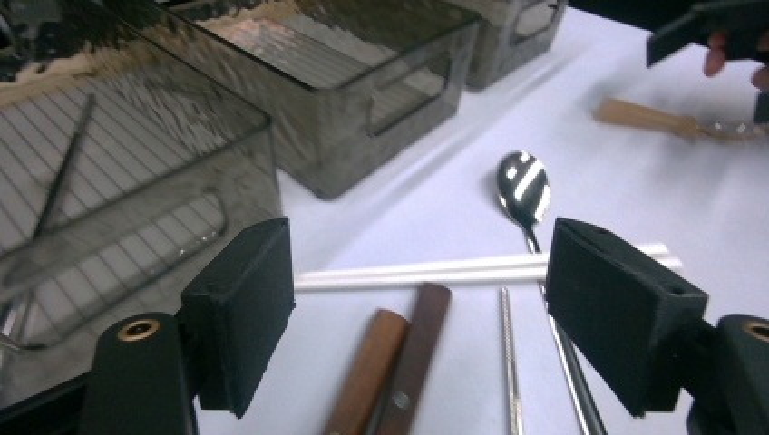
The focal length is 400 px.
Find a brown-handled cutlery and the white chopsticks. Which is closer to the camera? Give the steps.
Brown-handled cutlery: pixel (390, 361), depth ≈ 17.3 cm
White chopsticks: pixel (436, 270), depth ≈ 21.7 cm
Compare the depths: 17.3 < 21.7
Closer: brown-handled cutlery
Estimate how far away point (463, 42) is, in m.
0.269
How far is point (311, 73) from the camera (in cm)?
35.2
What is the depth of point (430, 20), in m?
0.299
